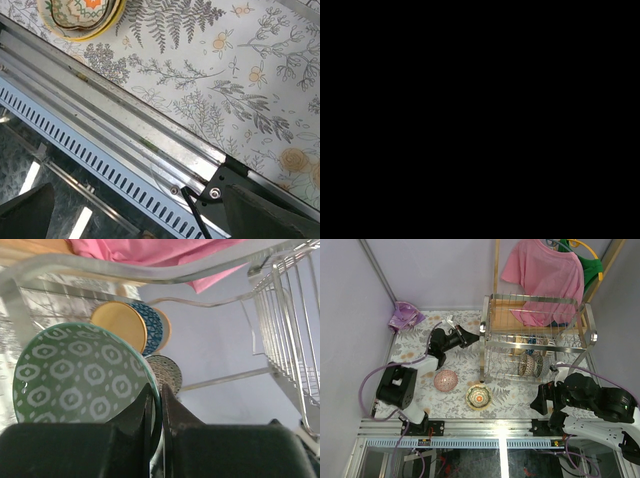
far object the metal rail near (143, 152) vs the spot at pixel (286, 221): the metal rail near (143, 152)
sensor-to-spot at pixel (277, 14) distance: 13.7 inches
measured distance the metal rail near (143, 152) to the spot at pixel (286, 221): 13.0 inches
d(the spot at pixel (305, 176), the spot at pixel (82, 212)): 12.1 inches
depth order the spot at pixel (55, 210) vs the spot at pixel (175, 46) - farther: the spot at pixel (55, 210)
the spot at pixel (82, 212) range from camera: 17.4 inches
